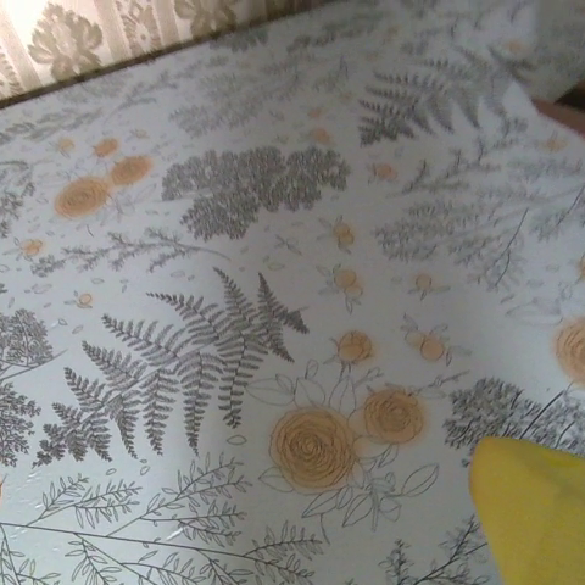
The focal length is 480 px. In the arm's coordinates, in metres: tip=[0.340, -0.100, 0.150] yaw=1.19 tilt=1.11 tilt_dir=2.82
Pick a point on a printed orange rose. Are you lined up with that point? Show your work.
Printed orange rose: at (312, 439)
Where the gripper would land if it went straight down: (275, 566)
Gap right in the picture ~ 0.021 m
Gap up in the picture ~ 0.053 m
Picture right, in the arm's axes = (cos(yaw), sin(yaw)) = (cos(1.19), sin(1.19)) = (0.372, 0.928)
Picture up, in the arm's axes = (-sin(yaw), cos(yaw)) = (-0.928, 0.372)
Move = gap right * picture right + gap up * picture up = 0.021 * (0.372, 0.928) + 0.053 * (-0.928, 0.372) = (-0.041, 0.039) m
Goal = tip + move = (0.340, -0.100) + (-0.041, 0.039) = (0.299, -0.061) m
Distance to move = sqrt((-0.041)**2 + 0.039**2) = 0.057 m
Lined up (within 0.02 m)? 0.057 >= 0.02, so no
